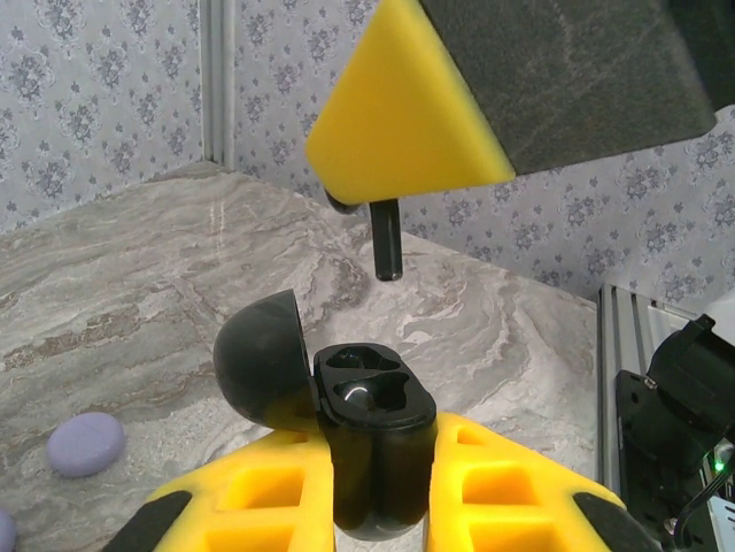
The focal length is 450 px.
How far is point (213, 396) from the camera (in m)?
0.405
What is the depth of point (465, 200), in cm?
73.6
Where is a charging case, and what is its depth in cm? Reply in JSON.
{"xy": [370, 397], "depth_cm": 8.6}
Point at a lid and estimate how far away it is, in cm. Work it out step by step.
Position in the image: (258, 359)
Endpoints: (249, 305), (274, 428)
Size in pixels = sqrt((274 - 249)^2 + (428 - 305)^2) = 126 px
Actual size ≈ 2.2 cm
Depth = focal length * actual size / size in pixels = 450 * 2.2 / 126 = 7.9 cm
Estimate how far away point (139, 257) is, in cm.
55.2
